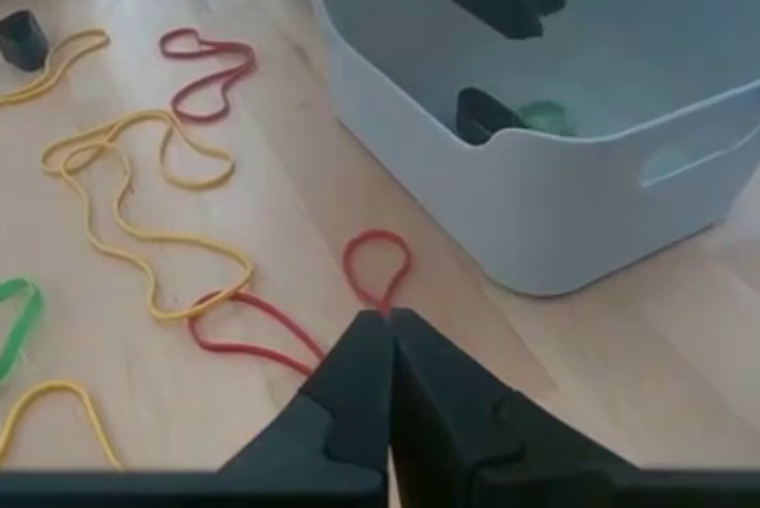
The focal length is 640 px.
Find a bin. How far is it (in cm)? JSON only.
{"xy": [585, 89], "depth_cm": 34.6}
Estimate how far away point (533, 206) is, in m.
0.216
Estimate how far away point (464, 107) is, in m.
0.320
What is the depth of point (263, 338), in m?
0.248
